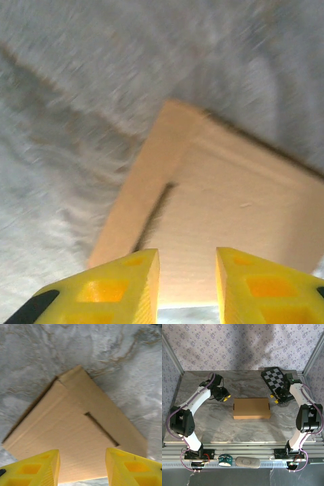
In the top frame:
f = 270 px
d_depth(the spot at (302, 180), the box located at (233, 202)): 3.2 centimeters
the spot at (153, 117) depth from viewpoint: 21.2 centimeters
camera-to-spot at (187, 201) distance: 18.7 centimeters
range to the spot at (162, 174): 17.9 centimeters
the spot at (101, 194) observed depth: 21.8 centimeters
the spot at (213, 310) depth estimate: 35.5 centimeters
